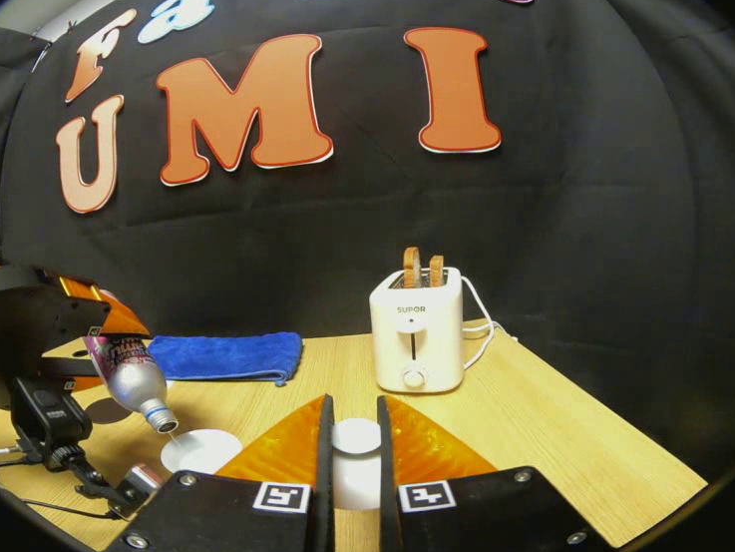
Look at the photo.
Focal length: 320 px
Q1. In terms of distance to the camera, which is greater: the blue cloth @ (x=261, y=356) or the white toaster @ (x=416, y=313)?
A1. The blue cloth.

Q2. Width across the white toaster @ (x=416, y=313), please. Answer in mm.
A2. 115 millimeters.

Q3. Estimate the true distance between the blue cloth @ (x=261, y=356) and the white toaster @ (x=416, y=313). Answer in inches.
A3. 12.3 inches.

